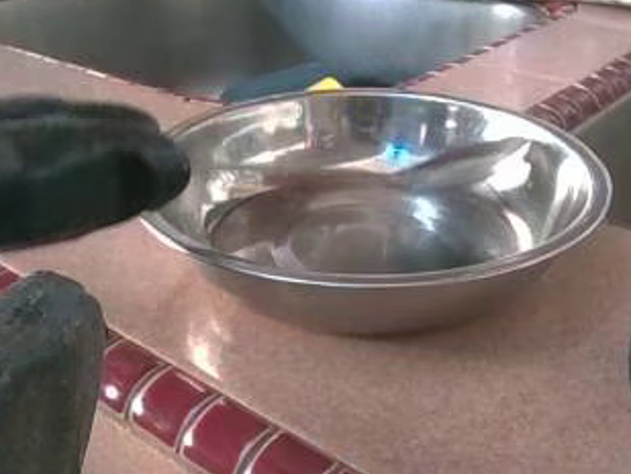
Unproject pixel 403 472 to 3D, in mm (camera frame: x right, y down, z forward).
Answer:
(19, 51, 175)

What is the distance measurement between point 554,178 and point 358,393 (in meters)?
0.102

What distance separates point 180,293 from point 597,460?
125 mm

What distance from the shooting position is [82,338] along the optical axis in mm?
90

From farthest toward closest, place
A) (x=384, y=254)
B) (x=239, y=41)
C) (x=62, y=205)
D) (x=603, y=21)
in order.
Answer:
(x=239, y=41) → (x=603, y=21) → (x=384, y=254) → (x=62, y=205)

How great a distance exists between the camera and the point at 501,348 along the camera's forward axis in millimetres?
214

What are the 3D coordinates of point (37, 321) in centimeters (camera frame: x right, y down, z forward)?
(-2.8, 0.9, 8.3)

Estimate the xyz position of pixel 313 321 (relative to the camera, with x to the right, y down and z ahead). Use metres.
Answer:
(-0.001, 0.022, 0.210)

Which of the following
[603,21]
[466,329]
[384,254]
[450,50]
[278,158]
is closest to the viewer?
[466,329]

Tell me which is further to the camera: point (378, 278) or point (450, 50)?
point (450, 50)

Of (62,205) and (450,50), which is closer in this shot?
(62,205)

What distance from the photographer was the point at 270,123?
11.77 inches

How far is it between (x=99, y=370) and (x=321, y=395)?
10.7 centimetres

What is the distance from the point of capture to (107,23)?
0.733m

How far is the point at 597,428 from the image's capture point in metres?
0.186

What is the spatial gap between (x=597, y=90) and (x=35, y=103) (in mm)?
307

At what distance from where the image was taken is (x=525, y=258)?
198mm

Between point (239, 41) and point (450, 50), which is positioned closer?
point (450, 50)

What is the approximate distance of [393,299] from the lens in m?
0.194

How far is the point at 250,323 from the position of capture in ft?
0.745

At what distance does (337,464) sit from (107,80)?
0.300 meters

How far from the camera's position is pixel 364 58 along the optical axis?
715 mm

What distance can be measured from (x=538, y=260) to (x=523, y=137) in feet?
0.289
